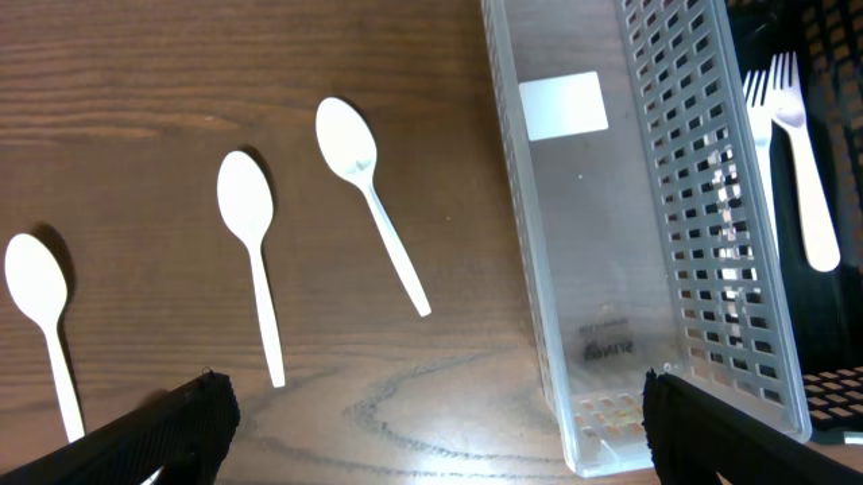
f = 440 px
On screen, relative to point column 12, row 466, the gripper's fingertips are higher.
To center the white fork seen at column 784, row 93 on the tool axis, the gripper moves 25 cm to the right and 3 cm up.
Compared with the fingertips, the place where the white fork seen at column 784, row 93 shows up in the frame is higher.
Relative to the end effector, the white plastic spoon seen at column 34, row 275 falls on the left.
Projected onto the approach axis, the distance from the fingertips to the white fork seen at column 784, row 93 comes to 26 cm.
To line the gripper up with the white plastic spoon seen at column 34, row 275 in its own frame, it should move 28 cm to the left and 8 cm down.
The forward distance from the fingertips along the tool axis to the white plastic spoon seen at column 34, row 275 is 19 cm.
